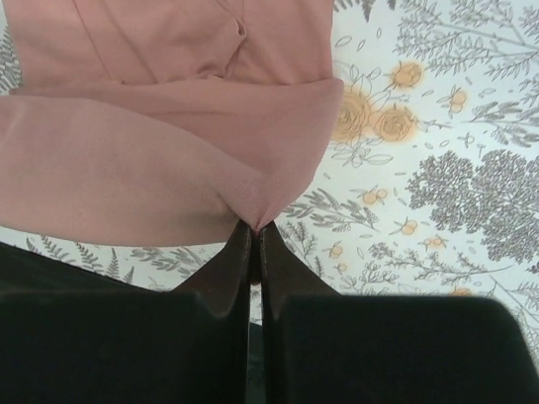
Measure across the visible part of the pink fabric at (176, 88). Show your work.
Physical size ~ 25.6 cm
Edges: (21, 88), (341, 88)
Size in the image = 341 - 21 = 320 px
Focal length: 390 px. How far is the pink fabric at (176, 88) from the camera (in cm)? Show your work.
Distance = focal length * physical size / size in the image = 390 * 25.6 / 320 = 31.2 cm
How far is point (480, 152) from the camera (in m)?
0.313
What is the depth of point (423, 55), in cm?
28.9
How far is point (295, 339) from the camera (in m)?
0.033
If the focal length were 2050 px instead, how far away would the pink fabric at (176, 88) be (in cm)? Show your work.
Distance = focal length * physical size / size in the image = 2050 * 25.6 / 320 = 164.0 cm
